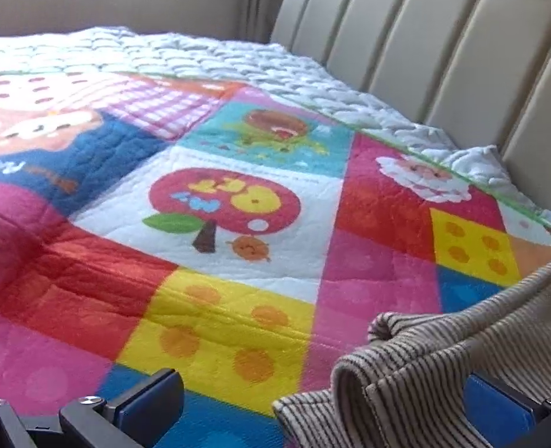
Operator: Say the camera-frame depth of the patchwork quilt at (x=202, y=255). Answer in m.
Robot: 0.307 metres, roughly.
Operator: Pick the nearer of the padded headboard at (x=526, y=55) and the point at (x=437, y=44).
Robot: Pretty sure it's the padded headboard at (x=526, y=55).
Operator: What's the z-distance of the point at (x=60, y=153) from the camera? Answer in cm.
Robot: It's roughly 35.6 centimetres from the lens.
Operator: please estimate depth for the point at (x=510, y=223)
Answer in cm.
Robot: It's 45.3 centimetres away.
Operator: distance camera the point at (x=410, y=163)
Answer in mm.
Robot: It's about 543 millimetres away.
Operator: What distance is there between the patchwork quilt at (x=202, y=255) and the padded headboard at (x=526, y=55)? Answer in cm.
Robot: Somewhere around 61.0 centimetres.
